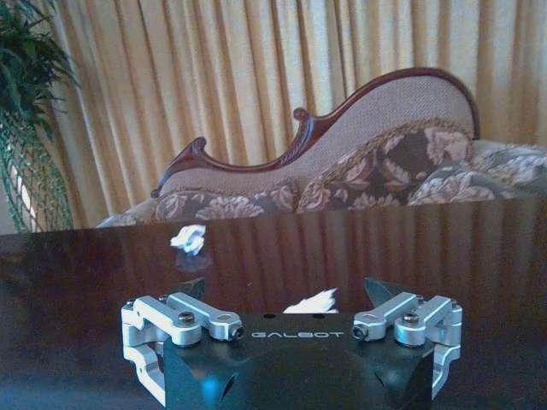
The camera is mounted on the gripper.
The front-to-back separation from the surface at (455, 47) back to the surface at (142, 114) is 45 cm.
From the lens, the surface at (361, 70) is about 206 cm away.
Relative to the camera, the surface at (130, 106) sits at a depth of 238 cm.
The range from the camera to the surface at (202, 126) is 231 cm.
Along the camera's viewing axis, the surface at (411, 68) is 153 cm out.
